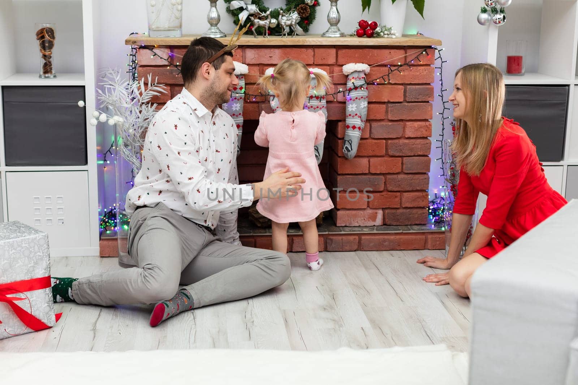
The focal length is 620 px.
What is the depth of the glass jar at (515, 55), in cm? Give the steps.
Edges: (516, 40), (515, 75)
Physical size ≈ 18.1 cm
Size in the image = sqrt((516 - 515)^2 + (75 - 40)^2) = 35 px
Depth = focal length * physical size / size in the image = 620 * 18.1 / 35 = 320.6 cm
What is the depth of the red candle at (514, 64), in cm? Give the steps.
Edges: (514, 55), (514, 74)
Physical size ≈ 10.1 cm
Size in the image = 74 - 55 = 19 px
Depth = focal length * physical size / size in the image = 620 * 10.1 / 19 = 329.6 cm
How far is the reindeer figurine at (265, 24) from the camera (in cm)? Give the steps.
Edges: (267, 11), (267, 37)
Physical size ≈ 12.6 cm
Size in the image = 37 - 11 = 26 px
Depth = focal length * physical size / size in the image = 620 * 12.6 / 26 = 300.5 cm
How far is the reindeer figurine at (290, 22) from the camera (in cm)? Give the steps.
Edges: (281, 8), (281, 36)
Physical size ≈ 13.1 cm
Size in the image = 36 - 8 = 28 px
Depth = focal length * physical size / size in the image = 620 * 13.1 / 28 = 290.1 cm
